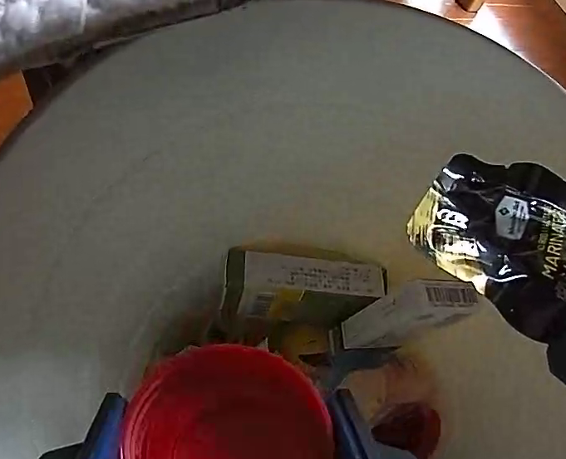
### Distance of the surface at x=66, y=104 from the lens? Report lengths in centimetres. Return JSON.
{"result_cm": 13.8}

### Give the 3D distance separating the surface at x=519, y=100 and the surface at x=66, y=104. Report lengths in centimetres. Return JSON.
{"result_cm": 17.3}

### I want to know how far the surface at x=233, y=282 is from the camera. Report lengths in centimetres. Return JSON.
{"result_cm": 28.8}

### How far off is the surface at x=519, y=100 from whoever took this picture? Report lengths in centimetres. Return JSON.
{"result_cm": 19.5}

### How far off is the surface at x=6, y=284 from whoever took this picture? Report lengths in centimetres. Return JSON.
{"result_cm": 13.1}

